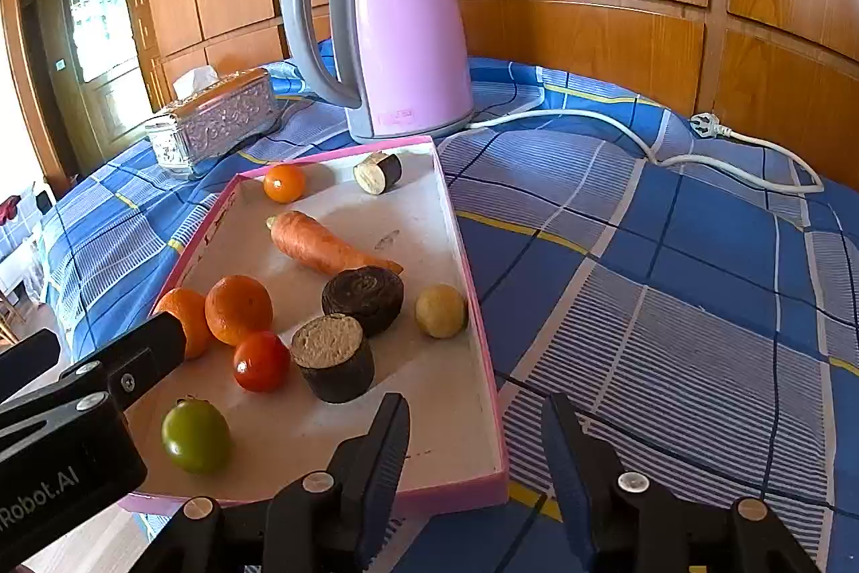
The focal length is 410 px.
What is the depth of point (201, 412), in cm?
14.3
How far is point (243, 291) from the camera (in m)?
0.19
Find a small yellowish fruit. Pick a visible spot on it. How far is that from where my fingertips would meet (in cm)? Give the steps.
Where the fingertips would meet: at (477, 407), depth ≈ 12.9 cm
Small yellowish fruit: at (441, 310), depth ≈ 19.4 cm
Ahead = object depth - fingertip depth = 19.4 - 12.9 = 6.5 cm
Right of the fingertips ≈ -1.7 cm
Down from the fingertips ≈ -2.8 cm
Total distance = sqrt(ahead^2 + right^2 + down^2) = sqrt(6.5^2 + (-1.7)^2 + (-2.8)^2) = 7.3 cm
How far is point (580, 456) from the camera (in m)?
0.09
